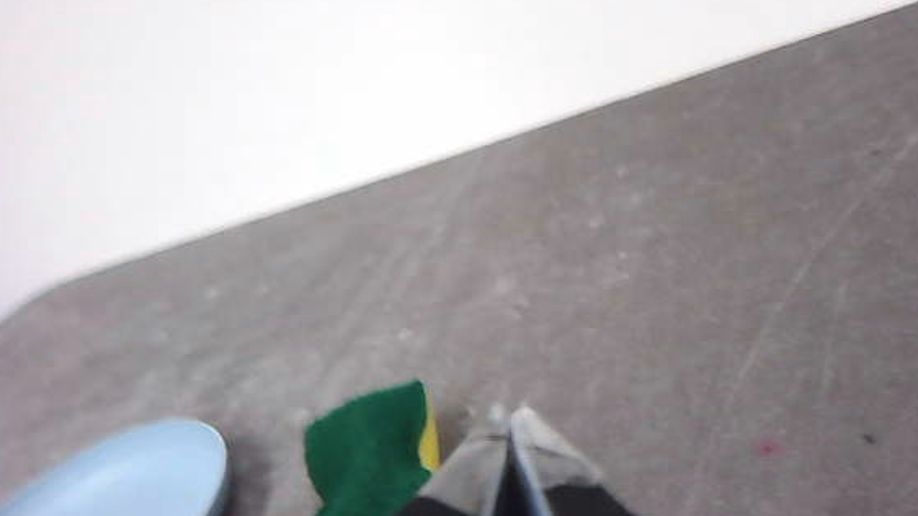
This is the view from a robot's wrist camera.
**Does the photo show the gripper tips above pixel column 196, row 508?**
Yes.

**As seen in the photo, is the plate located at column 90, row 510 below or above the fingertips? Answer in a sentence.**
The plate located at column 90, row 510 appears below the fingertips in the photo.

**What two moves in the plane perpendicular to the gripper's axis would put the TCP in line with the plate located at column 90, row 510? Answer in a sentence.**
To line the gripper up with the plate located at column 90, row 510 in its own frame, it should move 10.1 in left and 8.6 in down.

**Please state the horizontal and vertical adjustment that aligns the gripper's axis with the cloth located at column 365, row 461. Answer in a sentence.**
Aligning the claw with the cloth located at column 365, row 461 in the gripper's own frame takes 2.6 in left and 4.8 in down.

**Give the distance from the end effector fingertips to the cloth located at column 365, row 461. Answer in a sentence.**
The cloth located at column 365, row 461 is located 8.6 in from the end effector's fingertips.

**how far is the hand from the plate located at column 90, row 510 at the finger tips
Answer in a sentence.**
Distance from the claw tips to the plate located at column 90, row 510 is estimated at 16.7 in.

